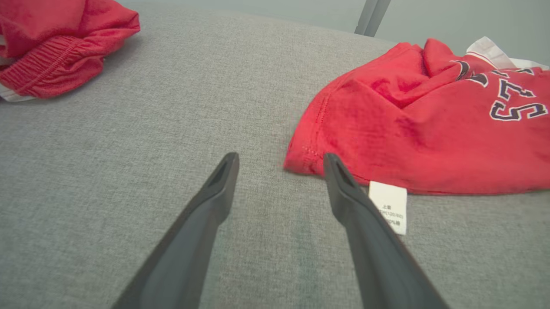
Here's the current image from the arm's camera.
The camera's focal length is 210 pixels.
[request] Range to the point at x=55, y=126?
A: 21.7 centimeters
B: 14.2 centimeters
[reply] B
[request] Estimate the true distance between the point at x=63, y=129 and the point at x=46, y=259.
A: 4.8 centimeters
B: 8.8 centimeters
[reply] B
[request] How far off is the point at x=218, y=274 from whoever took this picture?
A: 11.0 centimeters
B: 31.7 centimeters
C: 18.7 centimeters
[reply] A
